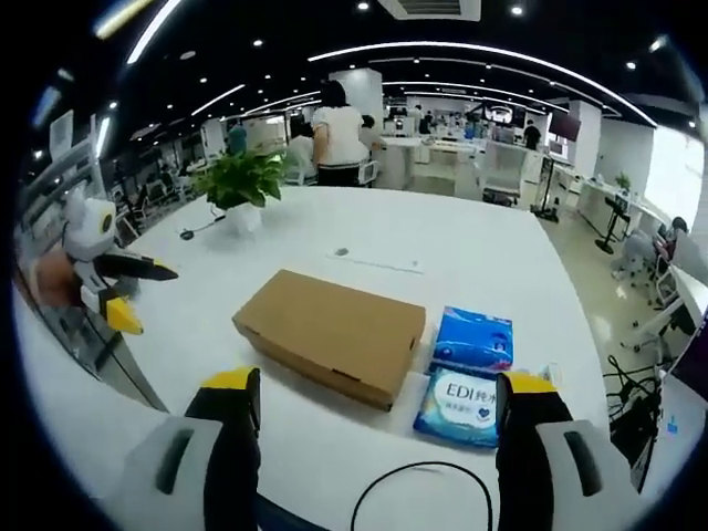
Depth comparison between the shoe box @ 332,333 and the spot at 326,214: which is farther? Probably the spot at 326,214.
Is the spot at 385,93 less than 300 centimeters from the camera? Nope
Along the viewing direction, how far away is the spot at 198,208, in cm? The camera is 125.5 centimeters from the spot at 198,208.
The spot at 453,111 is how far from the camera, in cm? Estimated at 468.1 centimeters.
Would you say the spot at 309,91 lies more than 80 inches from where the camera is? Yep
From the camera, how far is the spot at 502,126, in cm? It's 242.8 centimeters away.
